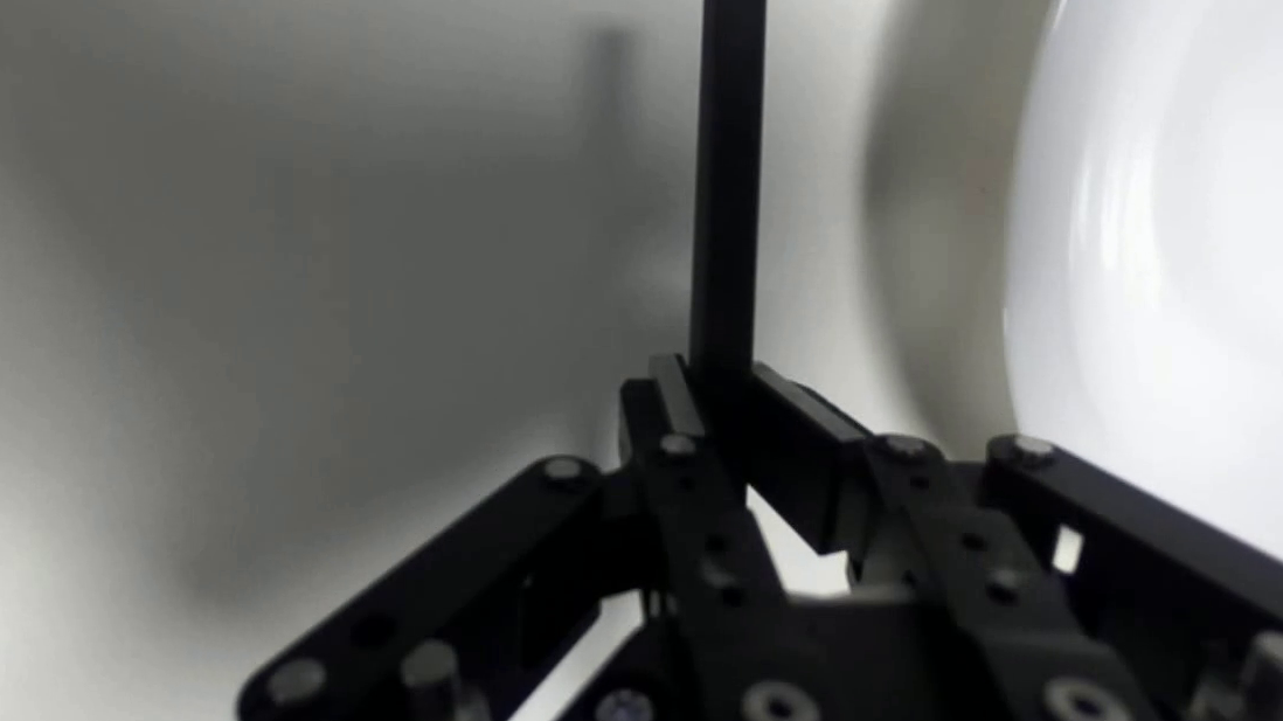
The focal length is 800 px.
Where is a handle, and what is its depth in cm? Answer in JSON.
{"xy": [729, 154], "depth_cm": 14.3}
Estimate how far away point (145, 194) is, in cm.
19.7
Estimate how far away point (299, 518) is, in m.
0.225
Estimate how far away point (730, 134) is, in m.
0.142
